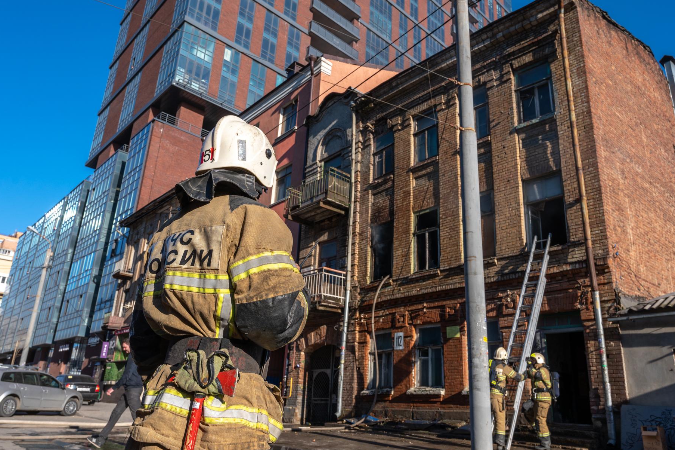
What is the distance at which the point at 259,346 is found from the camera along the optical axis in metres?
2.53

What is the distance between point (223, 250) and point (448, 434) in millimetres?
11262

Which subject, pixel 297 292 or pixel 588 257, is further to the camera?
pixel 588 257

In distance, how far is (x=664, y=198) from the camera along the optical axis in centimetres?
1544

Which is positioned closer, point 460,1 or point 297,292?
point 297,292

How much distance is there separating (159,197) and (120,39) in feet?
128

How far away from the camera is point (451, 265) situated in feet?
47.9

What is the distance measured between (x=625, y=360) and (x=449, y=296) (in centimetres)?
479

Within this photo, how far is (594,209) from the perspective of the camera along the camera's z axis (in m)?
12.1

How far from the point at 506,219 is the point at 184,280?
1258cm

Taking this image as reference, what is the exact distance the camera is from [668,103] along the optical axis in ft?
58.7

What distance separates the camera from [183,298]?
7.96ft

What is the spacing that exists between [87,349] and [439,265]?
34.9m

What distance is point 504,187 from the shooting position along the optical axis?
1417 cm

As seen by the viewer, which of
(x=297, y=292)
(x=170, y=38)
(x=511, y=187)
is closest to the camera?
(x=297, y=292)

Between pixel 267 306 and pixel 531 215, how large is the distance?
41.2ft

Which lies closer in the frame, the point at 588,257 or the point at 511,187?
the point at 588,257

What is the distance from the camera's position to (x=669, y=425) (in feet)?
31.7

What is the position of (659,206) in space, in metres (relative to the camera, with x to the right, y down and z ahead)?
(9.68, -0.56, 14.94)

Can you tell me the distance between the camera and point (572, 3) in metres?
13.8

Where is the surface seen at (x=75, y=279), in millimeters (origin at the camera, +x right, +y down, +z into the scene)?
(-24025, 5014, 46645)

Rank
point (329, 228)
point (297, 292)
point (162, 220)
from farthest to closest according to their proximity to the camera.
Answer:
1. point (162, 220)
2. point (329, 228)
3. point (297, 292)

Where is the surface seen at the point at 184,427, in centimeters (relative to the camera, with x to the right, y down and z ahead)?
(-66, 88, 219)
